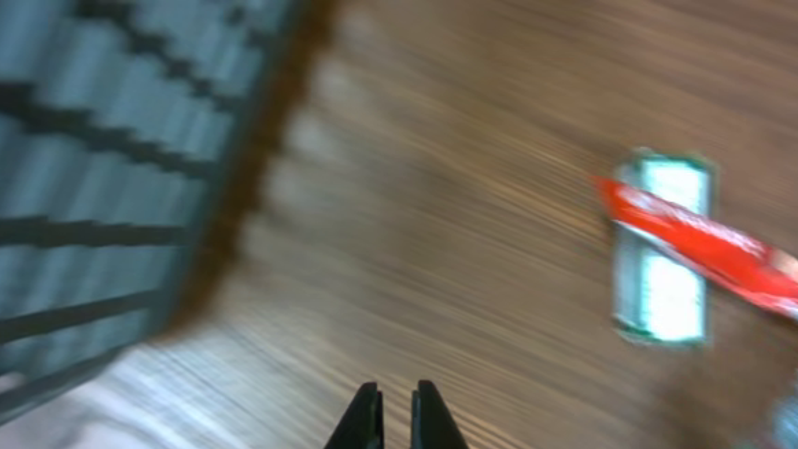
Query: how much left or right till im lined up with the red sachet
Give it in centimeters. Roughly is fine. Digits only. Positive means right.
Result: 17
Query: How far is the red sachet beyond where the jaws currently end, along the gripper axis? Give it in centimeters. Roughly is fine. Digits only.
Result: 12
